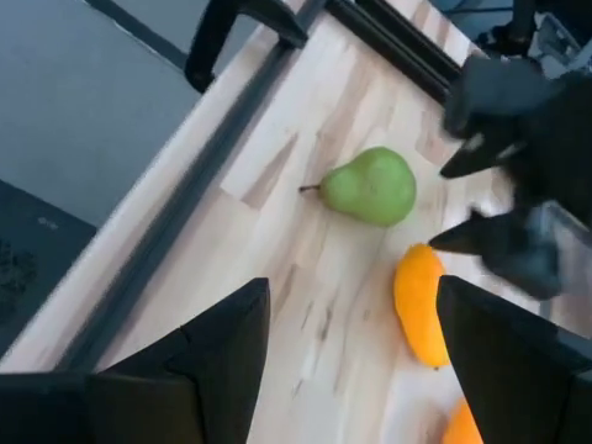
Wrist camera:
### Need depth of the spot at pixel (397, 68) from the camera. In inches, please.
21

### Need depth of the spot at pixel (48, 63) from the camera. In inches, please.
46

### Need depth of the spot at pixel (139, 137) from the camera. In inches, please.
48

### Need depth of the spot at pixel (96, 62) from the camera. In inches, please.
49

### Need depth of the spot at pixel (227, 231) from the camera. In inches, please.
13

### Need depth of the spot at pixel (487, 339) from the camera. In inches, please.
3

